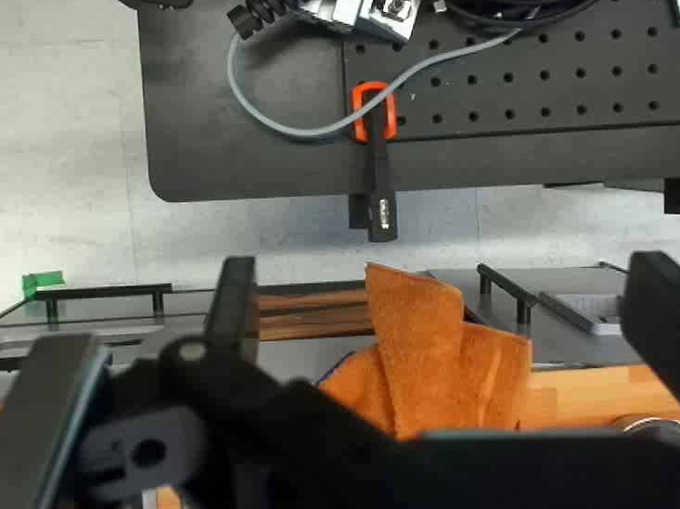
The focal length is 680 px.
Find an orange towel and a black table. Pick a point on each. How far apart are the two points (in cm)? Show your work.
Orange towel: at (445, 361), depth ≈ 64.6 cm
Black table: at (259, 167), depth ≈ 58.0 cm
Offset across the image ≈ 24.7 cm
Depth offset = 64.6 − 58.0 = 6.6 cm
Distance = √(offset across the image² + depth offset²) = √(24.7² + 6.6²) = 25.6 cm
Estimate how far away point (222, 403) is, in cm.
10.3
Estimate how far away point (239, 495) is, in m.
0.106
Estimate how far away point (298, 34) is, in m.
0.570
